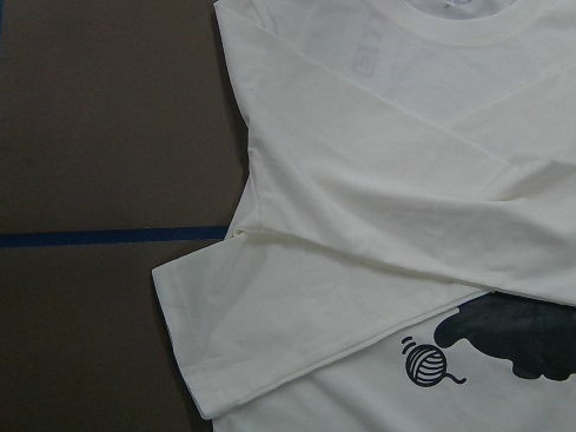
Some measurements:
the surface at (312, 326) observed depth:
40.3 cm.
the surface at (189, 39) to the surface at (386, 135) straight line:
18.3 cm.
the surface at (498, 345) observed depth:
41.0 cm.
